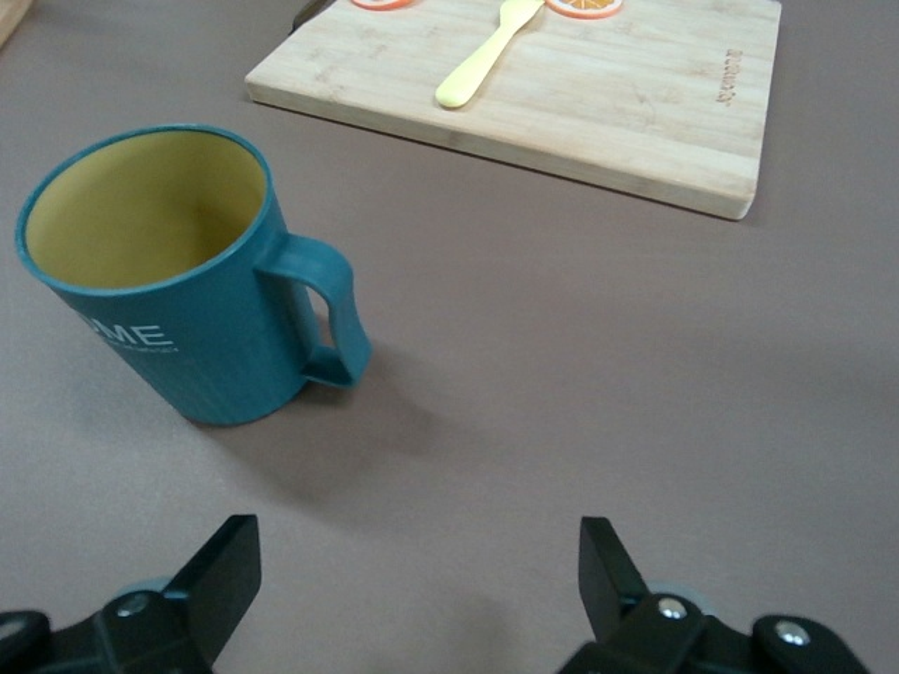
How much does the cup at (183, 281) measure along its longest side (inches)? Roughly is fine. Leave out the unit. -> 5
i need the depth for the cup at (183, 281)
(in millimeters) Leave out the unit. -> 161
